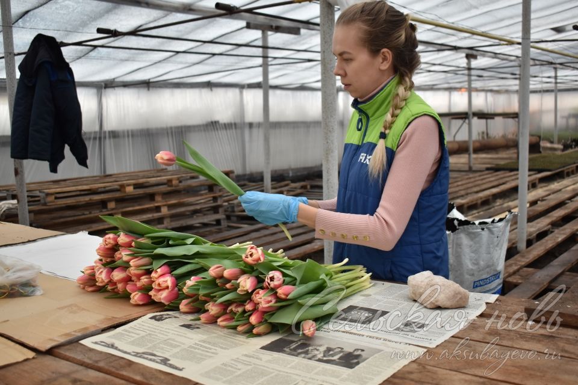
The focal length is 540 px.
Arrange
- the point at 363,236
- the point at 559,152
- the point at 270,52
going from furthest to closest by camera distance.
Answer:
the point at 559,152 > the point at 270,52 > the point at 363,236

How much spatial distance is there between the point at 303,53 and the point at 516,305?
33.3 ft

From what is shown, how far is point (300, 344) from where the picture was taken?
138cm

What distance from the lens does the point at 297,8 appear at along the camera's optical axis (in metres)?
8.03

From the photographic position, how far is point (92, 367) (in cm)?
131

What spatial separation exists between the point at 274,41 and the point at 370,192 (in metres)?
8.39

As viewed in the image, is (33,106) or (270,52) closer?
(33,106)

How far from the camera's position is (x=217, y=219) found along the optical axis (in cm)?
815

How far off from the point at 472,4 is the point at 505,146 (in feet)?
45.6

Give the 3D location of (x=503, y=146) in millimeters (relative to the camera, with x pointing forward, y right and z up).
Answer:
(21188, 8363, 1800)

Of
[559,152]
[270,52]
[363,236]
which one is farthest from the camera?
[559,152]

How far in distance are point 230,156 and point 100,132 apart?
3.54m

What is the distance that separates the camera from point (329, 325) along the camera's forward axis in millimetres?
1508

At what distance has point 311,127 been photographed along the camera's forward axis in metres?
15.7

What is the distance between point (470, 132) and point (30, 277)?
1357 centimetres

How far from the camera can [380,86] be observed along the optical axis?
6.17 ft

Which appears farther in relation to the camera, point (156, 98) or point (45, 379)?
point (156, 98)

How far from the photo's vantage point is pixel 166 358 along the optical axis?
4.32ft

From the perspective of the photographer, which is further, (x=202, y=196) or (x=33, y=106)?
(x=202, y=196)

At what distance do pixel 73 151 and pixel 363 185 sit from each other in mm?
4480

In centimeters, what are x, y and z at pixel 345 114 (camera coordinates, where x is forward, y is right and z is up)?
(1659, 172, 239)

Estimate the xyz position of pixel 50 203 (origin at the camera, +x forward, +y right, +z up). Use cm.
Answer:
(632, -278, -13)

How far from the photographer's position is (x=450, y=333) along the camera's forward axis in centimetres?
140
